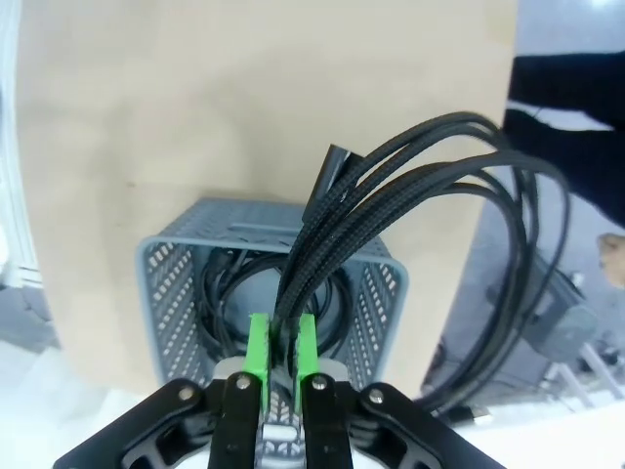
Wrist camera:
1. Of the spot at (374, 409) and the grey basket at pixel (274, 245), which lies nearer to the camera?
The spot at (374, 409).
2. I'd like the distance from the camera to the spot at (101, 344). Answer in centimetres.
Around 47.3 cm.
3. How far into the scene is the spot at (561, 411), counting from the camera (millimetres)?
Around 1726 mm.
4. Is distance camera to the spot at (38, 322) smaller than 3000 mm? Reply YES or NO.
YES.
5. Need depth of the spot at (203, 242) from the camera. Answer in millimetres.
Around 262 mm.
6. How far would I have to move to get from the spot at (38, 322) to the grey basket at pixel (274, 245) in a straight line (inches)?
Around 83.2 in.
